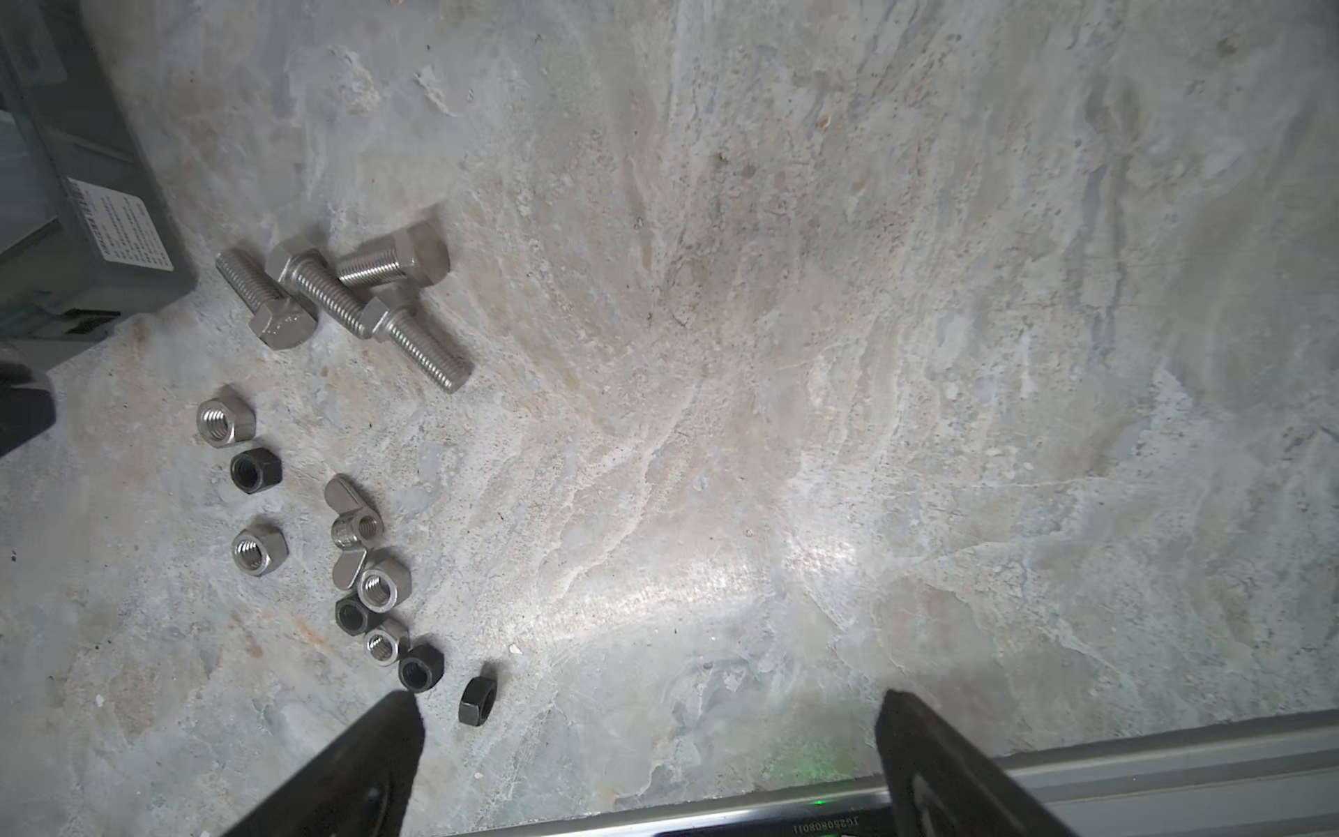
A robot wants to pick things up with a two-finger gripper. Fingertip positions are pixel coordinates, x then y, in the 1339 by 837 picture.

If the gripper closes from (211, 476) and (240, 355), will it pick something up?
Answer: Yes

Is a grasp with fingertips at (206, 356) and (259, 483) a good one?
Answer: No

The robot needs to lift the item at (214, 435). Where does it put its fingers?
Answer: [[195, 411], [271, 434]]

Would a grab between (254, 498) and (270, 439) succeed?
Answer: Yes

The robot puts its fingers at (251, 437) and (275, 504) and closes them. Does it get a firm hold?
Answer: No

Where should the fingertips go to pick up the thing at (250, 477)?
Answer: [[250, 499], [275, 440]]

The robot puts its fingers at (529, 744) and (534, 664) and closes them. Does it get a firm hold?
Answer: No

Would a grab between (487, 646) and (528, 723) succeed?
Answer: No

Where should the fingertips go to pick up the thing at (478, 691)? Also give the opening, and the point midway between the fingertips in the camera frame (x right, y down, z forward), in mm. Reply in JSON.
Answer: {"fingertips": [[455, 687], [513, 700]], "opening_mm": 34, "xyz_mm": [-89, 125, 260]}

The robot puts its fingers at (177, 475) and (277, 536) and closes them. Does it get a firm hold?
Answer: No

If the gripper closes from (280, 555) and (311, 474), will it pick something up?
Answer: No

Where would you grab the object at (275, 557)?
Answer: [[247, 508], [283, 588]]

